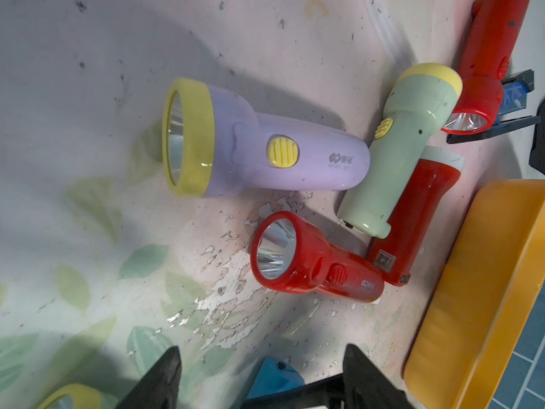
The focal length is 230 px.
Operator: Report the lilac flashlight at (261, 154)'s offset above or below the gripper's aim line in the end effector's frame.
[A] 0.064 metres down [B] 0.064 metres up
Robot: B
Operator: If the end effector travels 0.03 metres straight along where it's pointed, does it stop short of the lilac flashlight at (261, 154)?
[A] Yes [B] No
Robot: A
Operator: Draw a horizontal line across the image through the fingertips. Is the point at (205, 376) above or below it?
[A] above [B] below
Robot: B
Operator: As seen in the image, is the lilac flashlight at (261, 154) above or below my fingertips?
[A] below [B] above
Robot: B
